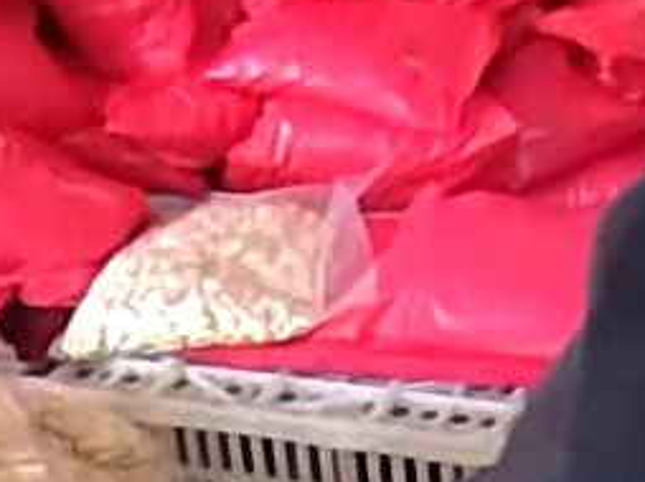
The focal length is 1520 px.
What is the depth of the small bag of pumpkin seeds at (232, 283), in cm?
113.1
